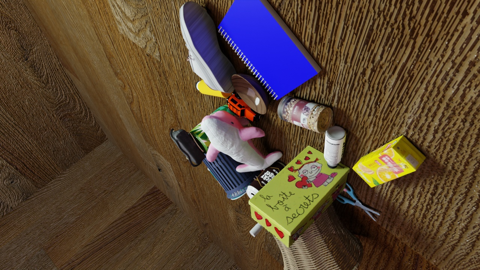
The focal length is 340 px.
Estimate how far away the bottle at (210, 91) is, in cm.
97.0
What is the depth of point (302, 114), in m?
0.694
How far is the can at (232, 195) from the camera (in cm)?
126.7
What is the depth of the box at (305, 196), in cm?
78.6
